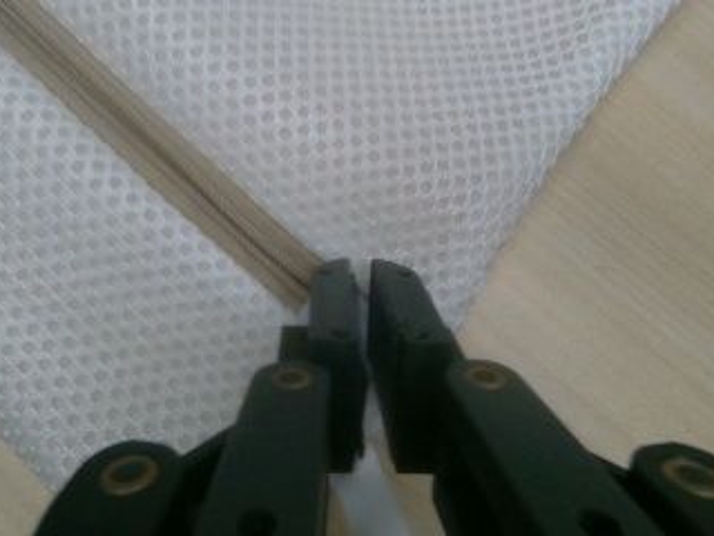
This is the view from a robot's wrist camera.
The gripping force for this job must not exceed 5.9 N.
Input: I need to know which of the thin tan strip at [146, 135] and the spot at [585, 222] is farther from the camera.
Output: spot at [585, 222]
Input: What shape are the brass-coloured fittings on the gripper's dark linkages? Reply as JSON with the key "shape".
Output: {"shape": "round"}
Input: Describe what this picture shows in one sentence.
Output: A dark two-fingered gripper is positioned over the end of a tan zipper on a white mesh fabric item, which lies on a light wood-grain surface.
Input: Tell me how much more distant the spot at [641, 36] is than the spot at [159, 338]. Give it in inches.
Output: 1.3
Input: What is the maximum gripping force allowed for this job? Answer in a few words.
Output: 5.9 N at most
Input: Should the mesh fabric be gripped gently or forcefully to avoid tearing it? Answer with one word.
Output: Gently
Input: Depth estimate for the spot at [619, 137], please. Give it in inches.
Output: 5.5
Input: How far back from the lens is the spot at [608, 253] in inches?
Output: 5.3
